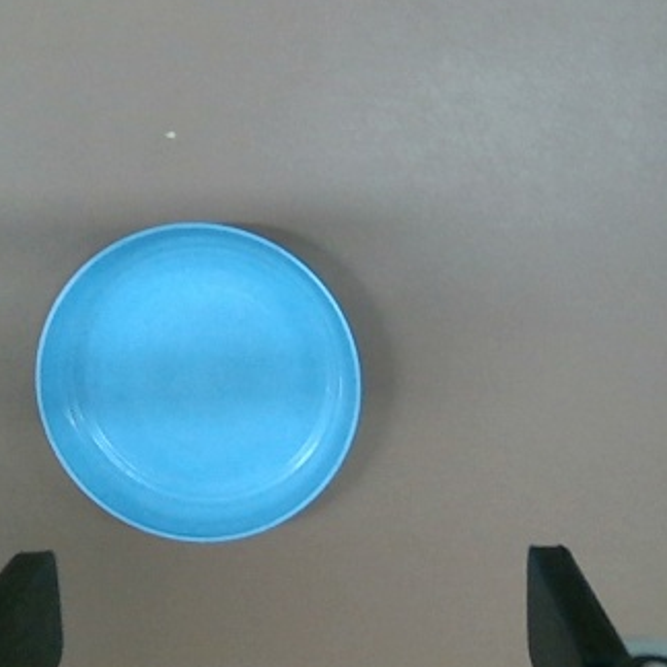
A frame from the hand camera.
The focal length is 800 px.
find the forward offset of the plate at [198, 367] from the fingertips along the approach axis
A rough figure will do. 13 inches
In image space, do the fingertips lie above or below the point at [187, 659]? Above
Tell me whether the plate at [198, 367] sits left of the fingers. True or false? True
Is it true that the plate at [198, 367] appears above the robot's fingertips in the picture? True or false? True
